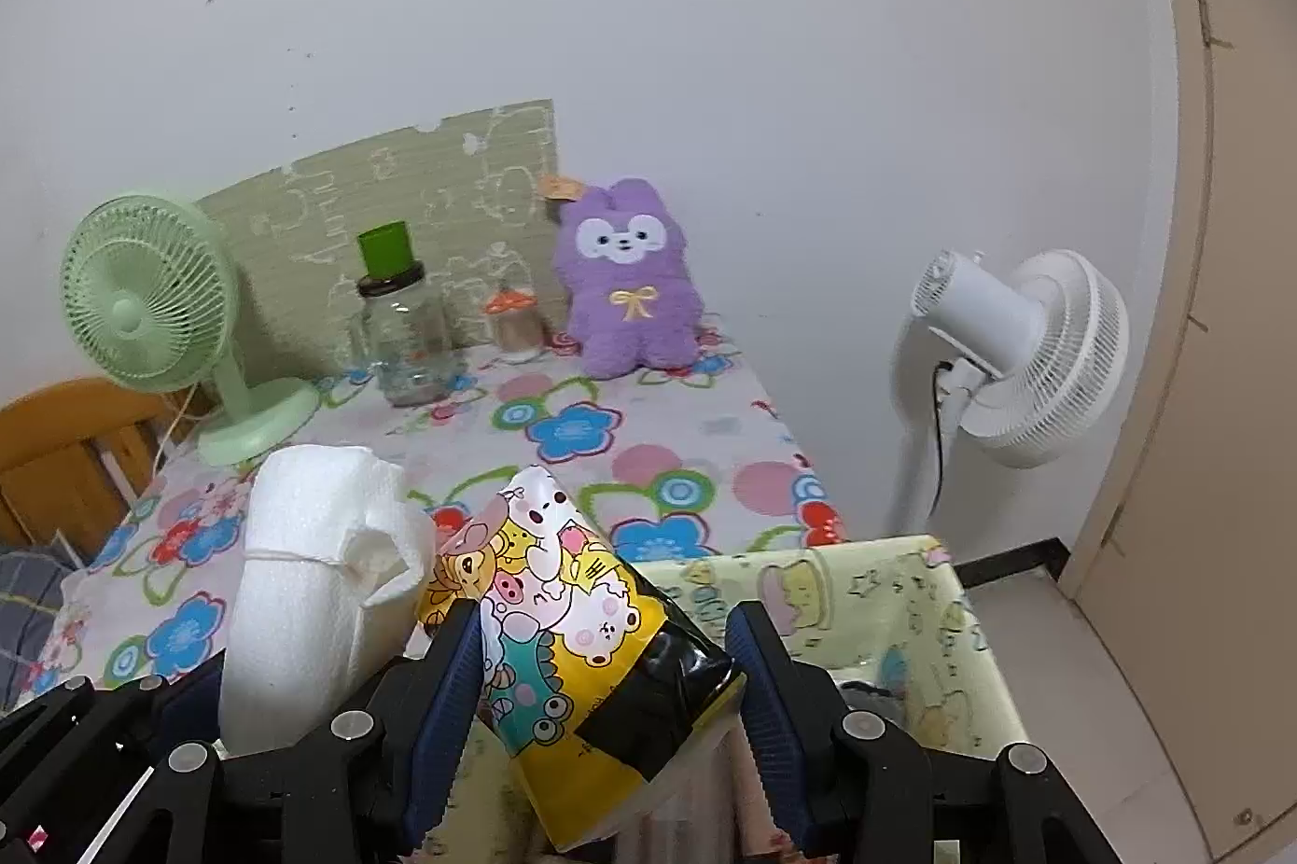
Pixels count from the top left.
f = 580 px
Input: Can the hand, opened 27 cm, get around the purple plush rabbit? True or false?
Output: true
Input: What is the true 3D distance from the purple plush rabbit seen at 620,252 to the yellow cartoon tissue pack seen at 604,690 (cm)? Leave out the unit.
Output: 50.9
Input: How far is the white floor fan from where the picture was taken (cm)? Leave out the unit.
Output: 50.9
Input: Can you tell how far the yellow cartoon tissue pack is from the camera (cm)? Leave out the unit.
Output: 10.5
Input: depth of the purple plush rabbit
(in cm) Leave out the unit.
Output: 54.4
